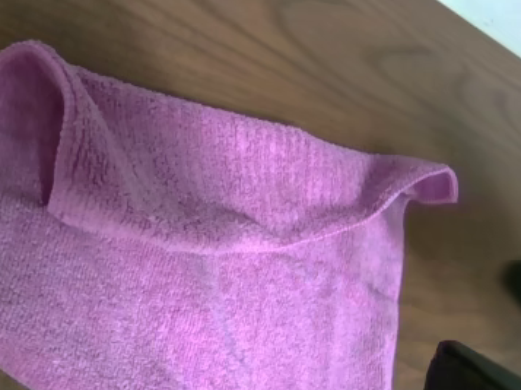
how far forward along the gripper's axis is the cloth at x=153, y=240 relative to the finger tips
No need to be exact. The cloth at x=153, y=240: 11 cm.
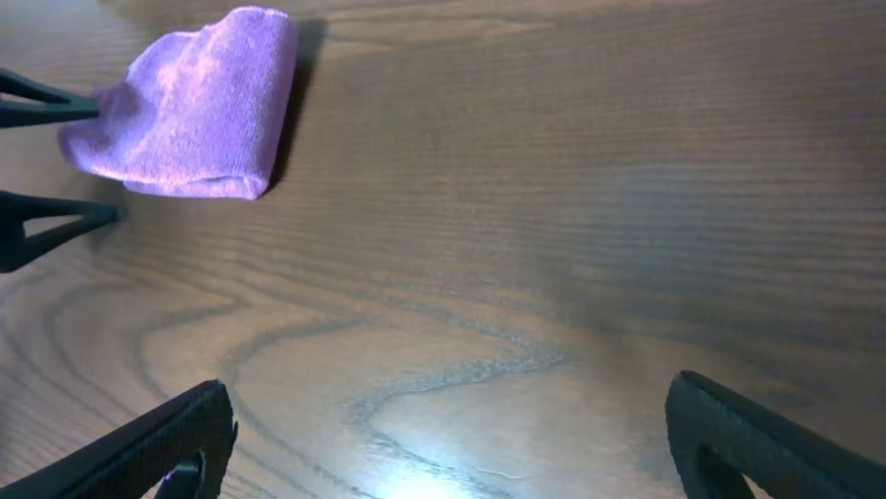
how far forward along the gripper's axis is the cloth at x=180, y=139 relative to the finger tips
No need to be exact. The cloth at x=180, y=139: 21 cm.
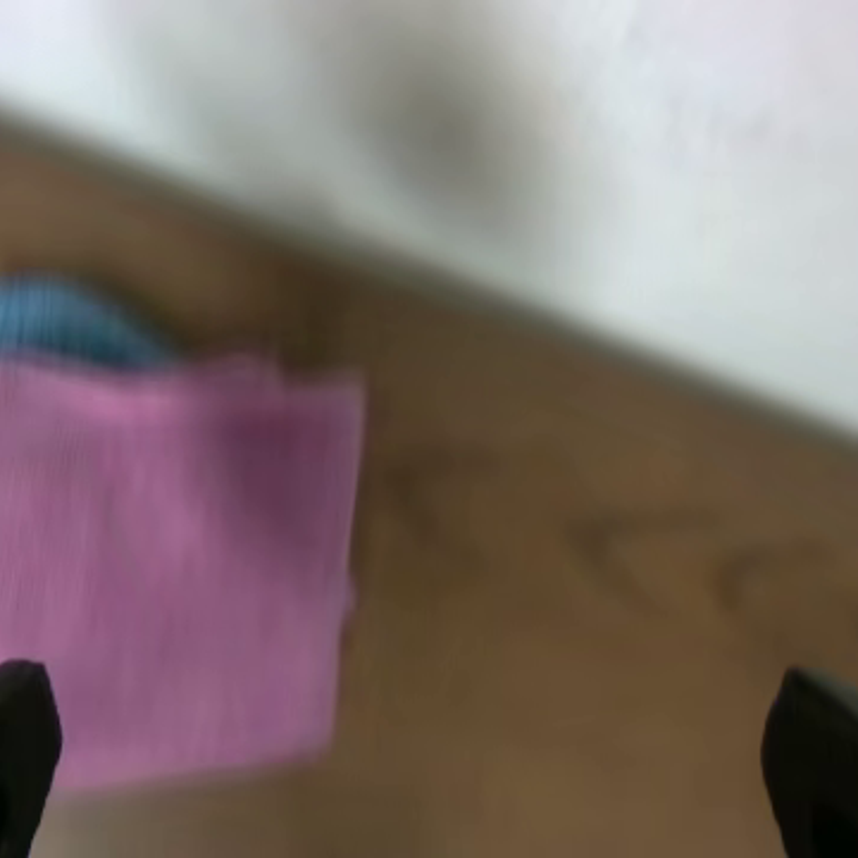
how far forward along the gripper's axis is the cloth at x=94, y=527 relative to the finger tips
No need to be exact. The cloth at x=94, y=527: 14 cm.
